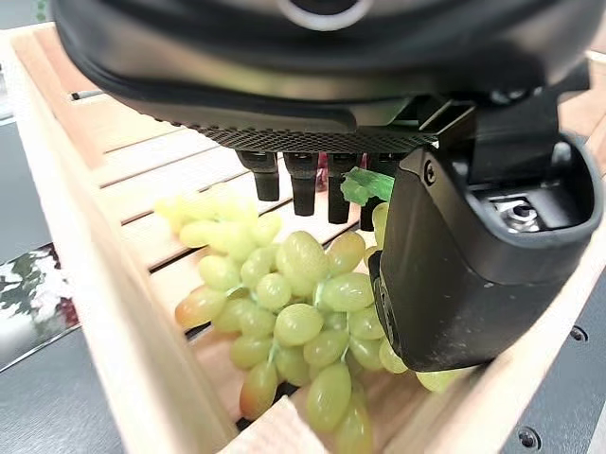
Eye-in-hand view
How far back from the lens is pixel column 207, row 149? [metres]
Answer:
0.309
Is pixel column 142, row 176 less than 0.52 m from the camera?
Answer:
Yes.
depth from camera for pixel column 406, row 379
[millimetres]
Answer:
160
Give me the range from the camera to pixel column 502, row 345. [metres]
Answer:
0.075
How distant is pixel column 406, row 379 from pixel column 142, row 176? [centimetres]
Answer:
27.8
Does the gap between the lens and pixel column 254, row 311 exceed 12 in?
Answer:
No.
